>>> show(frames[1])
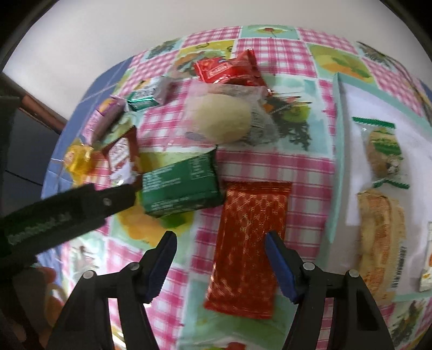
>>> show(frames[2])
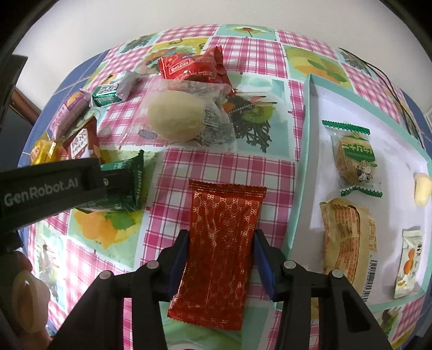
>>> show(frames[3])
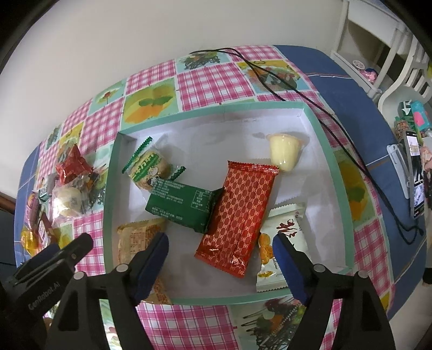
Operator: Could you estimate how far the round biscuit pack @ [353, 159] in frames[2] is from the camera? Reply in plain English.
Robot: Somewhere near 0.113 metres.
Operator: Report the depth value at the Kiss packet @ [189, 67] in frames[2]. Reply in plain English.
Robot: 0.132 metres or so.
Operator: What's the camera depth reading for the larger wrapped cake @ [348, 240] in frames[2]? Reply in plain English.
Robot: Close to 0.080 metres.
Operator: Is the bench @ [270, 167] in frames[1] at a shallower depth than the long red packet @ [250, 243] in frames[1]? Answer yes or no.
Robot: no
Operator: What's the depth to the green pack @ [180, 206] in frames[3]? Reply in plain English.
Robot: 0.170 metres.
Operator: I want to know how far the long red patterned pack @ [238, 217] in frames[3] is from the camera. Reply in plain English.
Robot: I'd say 0.168 metres.
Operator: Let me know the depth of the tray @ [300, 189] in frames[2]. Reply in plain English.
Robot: 0.113 metres from the camera.
